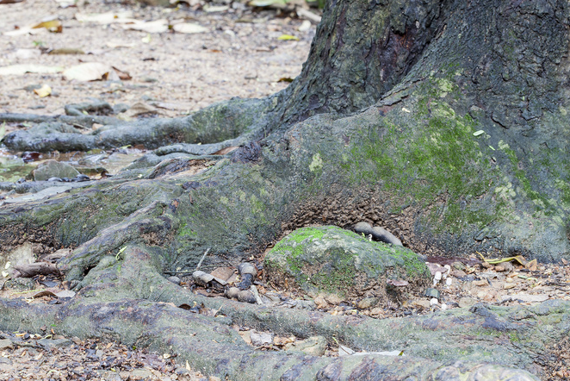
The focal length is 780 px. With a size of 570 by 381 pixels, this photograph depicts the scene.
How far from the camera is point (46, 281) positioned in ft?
10.0

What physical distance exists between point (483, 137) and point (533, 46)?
1.41 ft

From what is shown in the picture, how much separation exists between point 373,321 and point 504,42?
140cm

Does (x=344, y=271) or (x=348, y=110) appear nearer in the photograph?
(x=344, y=271)

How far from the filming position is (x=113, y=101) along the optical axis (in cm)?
643

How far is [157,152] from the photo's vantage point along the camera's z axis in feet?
14.8

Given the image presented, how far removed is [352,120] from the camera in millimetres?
3280

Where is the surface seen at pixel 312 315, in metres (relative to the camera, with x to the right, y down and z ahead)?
(0.10, 0.42, 2.65)

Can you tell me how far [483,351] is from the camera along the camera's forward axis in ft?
7.81

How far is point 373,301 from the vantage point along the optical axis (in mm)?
2837

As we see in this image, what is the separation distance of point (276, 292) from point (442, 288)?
0.63 meters

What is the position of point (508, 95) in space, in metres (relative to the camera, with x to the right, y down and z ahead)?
(0.94, -0.40, 3.25)

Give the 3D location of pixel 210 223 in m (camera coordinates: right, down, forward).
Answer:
(-0.30, 0.13, 3.14)

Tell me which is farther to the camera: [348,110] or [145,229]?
[348,110]

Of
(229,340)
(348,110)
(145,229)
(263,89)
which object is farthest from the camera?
(263,89)

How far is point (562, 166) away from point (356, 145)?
2.81 feet

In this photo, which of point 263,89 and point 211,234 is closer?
point 211,234

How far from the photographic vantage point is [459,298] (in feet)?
9.42

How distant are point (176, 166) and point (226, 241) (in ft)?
2.64

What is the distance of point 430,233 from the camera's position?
10.6 feet

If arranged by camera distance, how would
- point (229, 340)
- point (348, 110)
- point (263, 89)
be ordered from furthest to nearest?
point (263, 89)
point (348, 110)
point (229, 340)

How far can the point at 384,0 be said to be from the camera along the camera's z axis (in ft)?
11.5

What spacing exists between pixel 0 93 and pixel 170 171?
11.1ft
